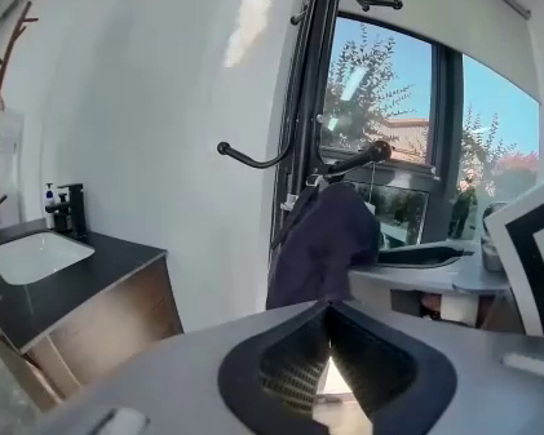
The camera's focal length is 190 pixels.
How far into the scene is the cap near <323, 249>, counting from the camera? 16.0 cm
ok so the spot at <341, 92> and the spot at <304, 74>, which one is further away from the camera in this shot The spot at <341, 92>
Is the distance from the camera to the spot at <160, 336> smaller than the distance from the camera to the spot at <253, 161>? No
Depth comparison between the spot at <442, 327> and the spot at <358, 368>: which is farther? The spot at <358, 368>
Find the distance between the spot at <166, 187> and the camera. 57.2 cm
Please compute the straight-line distance between the cap near <323, 249> and the spot at <304, 74>. 24.9 cm
I need the actual distance from the spot at <442, 327> to the spot at <253, 161>, not the on-screen one. 28.9 cm
